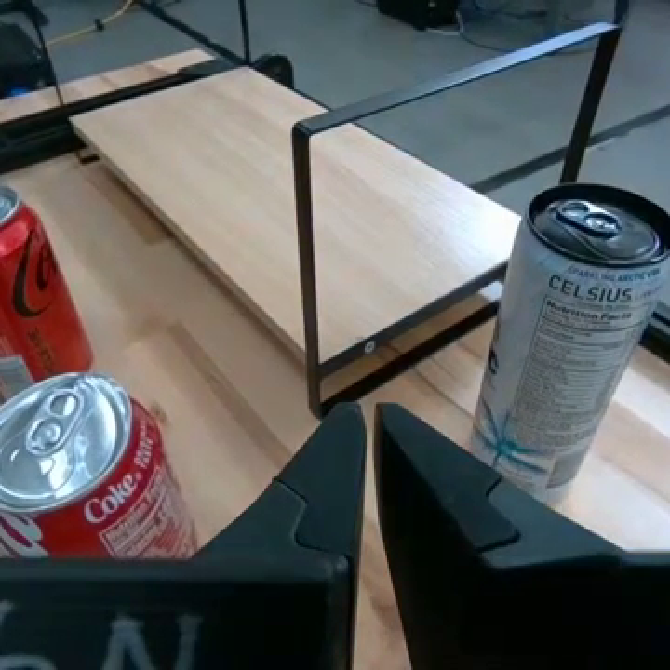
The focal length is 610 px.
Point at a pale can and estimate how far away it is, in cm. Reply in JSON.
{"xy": [594, 242], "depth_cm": 21.5}
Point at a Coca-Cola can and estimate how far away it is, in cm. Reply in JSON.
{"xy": [73, 486], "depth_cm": 18.8}
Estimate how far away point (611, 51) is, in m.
0.317
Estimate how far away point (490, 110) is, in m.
2.566
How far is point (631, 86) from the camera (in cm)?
269.1
